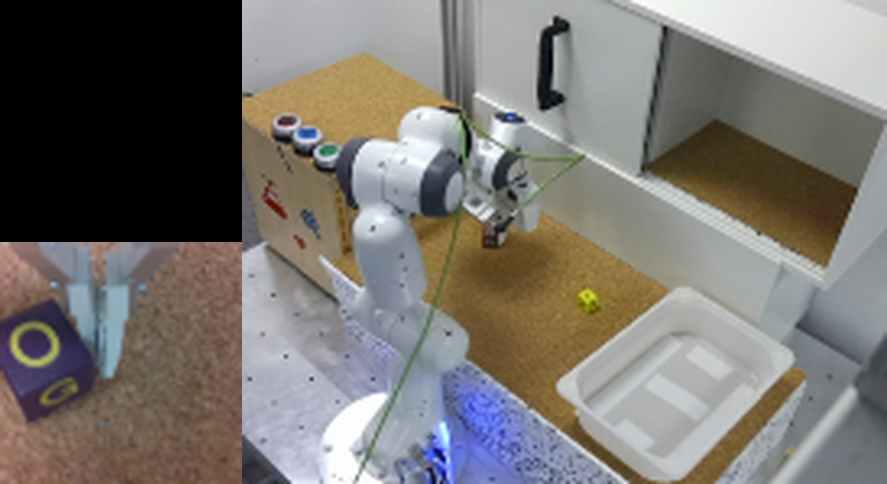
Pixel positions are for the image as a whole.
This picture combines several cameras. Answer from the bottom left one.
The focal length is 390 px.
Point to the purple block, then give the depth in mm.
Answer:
(42, 364), 144 mm

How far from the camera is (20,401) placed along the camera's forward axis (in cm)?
14.6

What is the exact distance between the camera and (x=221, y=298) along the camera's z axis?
21.5cm

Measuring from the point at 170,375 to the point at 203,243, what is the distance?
9.0 cm

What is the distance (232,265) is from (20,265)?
0.121 m

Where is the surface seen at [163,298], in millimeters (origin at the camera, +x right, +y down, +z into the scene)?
(23, -35, 212)

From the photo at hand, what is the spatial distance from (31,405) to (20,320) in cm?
3.4

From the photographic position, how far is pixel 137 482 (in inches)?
6.73

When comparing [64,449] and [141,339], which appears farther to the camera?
[141,339]

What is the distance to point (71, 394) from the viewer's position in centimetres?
16.9

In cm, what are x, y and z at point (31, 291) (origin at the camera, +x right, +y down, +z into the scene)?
(-4.9, -3.9, 20.7)

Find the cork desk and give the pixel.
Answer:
[185,438]

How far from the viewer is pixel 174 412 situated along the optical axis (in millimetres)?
185

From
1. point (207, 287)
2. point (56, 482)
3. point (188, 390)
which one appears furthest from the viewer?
point (207, 287)

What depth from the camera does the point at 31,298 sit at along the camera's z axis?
0.673 ft

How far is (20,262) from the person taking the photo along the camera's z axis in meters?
0.215

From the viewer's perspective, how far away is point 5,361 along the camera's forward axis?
14.4cm

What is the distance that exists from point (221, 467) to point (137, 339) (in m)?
0.074

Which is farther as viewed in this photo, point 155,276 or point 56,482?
point 155,276
